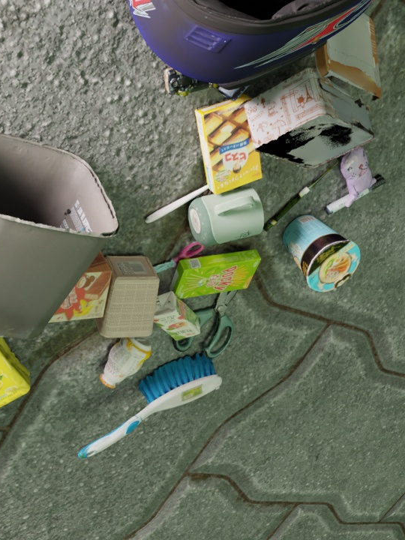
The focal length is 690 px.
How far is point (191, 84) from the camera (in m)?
0.968
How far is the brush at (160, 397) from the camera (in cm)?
131.4
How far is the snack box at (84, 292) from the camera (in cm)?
108.0
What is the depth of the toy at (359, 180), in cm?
124.4
